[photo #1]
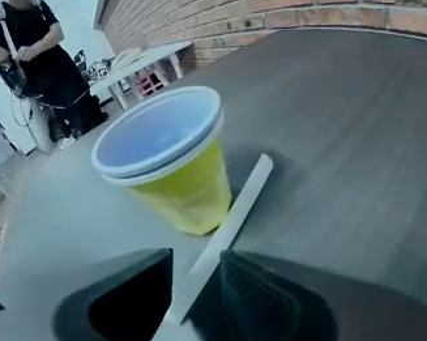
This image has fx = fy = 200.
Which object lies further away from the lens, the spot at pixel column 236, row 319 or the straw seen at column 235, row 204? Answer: straw seen at column 235, row 204
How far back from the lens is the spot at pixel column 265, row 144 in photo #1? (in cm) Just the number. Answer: 18.9
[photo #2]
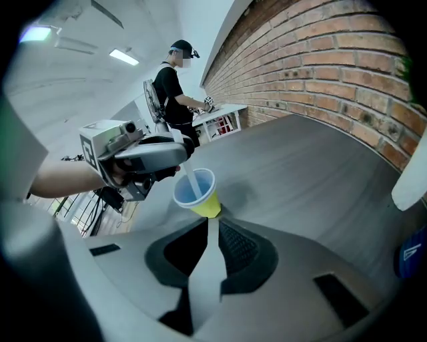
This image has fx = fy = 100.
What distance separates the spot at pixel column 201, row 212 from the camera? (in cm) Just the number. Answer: 16.7
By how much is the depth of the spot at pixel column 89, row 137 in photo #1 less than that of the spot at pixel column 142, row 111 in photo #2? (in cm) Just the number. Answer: 278.1
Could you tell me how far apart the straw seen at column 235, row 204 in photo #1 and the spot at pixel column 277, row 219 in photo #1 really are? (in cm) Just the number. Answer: 3.1
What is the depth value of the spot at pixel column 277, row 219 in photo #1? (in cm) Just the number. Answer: 13.4
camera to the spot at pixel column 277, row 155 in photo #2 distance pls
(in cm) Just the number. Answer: 26.0
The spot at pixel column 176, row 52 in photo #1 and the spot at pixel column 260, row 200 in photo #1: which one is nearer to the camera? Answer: spot at pixel column 260, row 200 in photo #1
